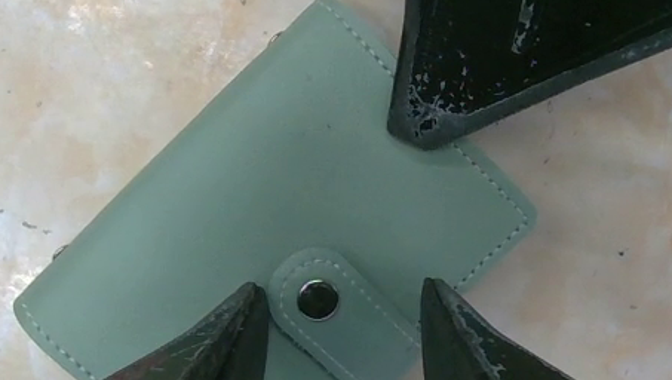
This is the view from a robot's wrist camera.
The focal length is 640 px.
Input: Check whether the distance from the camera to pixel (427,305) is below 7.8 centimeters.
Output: No.
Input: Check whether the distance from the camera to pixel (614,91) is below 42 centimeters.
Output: Yes.
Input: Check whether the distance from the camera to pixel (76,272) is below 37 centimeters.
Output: Yes.
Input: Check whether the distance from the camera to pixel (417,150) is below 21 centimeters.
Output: Yes.
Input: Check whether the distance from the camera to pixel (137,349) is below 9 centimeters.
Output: No.
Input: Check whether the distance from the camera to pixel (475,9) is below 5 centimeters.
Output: No.
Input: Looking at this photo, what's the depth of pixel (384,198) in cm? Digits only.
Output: 15.8
